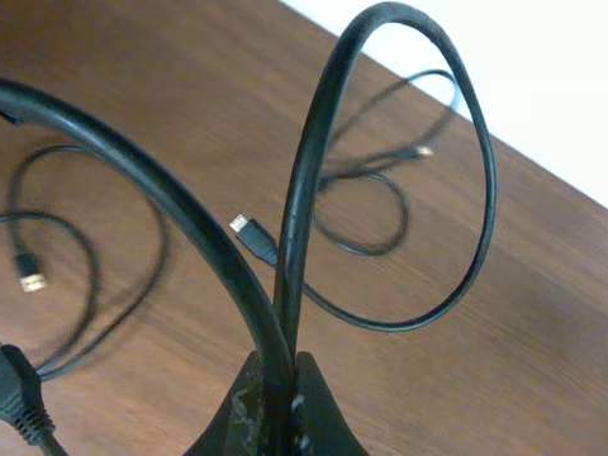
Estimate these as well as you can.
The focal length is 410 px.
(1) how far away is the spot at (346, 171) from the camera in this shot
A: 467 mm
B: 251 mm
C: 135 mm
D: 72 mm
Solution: A
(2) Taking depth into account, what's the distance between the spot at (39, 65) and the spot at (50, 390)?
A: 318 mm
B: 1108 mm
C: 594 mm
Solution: A
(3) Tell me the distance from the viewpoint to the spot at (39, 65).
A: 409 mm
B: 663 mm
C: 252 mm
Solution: A
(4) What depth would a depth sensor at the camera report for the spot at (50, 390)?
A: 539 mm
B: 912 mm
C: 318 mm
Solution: C
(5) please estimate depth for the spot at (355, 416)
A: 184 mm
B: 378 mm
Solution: B
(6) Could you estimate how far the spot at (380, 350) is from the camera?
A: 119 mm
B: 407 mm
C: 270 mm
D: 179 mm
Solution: B
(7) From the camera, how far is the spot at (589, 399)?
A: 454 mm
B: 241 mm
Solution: A
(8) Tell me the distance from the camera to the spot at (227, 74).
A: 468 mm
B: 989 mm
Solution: A
